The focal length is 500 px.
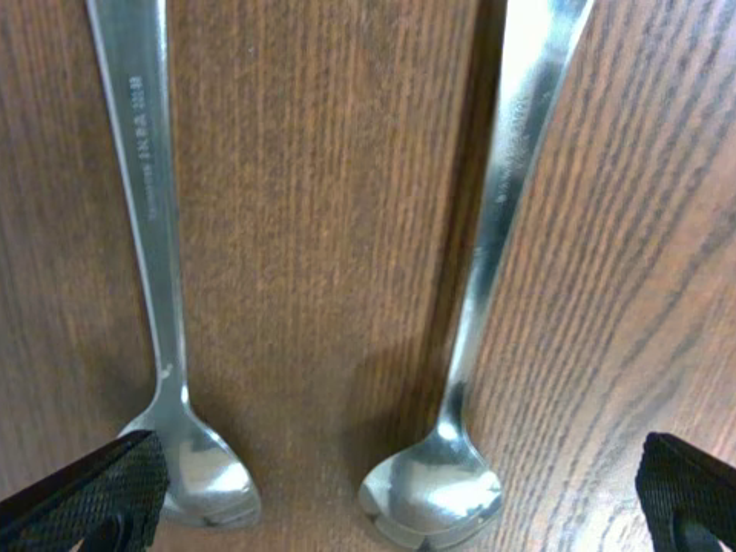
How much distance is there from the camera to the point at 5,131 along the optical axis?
0.403 feet

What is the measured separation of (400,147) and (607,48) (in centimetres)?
4.8

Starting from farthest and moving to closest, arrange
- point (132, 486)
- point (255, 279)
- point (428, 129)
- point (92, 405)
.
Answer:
point (92, 405) → point (255, 279) → point (428, 129) → point (132, 486)

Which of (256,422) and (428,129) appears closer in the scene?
(428,129)

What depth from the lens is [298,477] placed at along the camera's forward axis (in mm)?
158

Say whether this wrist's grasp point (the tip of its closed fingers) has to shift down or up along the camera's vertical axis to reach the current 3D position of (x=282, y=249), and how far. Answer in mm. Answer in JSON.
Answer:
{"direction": "up", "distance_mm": 41}

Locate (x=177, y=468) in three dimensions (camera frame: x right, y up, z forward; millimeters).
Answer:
(-56, -57, 150)

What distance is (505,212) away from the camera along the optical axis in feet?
0.382

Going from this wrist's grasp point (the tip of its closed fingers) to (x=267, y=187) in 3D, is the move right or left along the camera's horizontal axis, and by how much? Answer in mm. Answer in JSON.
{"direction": "left", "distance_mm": 29}

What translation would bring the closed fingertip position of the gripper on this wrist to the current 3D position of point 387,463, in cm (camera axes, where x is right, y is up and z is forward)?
(0.1, -2.2, 5.5)

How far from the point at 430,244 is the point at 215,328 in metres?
0.063

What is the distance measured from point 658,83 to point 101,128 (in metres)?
0.126

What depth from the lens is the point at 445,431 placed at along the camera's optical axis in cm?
14.3

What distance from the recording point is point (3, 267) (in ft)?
0.454

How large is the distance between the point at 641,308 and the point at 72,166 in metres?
0.146

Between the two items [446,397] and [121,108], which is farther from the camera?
[446,397]

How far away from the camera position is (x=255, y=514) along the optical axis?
6.48 inches

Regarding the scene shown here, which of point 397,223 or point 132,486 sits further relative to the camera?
point 397,223

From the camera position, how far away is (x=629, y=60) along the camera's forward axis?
10.1cm

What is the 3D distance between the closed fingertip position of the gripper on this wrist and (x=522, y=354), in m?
0.053

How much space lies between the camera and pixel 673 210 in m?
0.112

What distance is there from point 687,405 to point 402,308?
8.4 centimetres

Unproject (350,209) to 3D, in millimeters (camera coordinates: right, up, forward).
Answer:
(-4, 16, 121)

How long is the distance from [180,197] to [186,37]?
36 mm

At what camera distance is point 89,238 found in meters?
0.132

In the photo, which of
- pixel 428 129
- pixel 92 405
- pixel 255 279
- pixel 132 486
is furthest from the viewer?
pixel 92 405

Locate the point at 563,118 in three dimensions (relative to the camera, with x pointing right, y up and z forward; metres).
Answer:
(0.043, 0.035, 0.107)
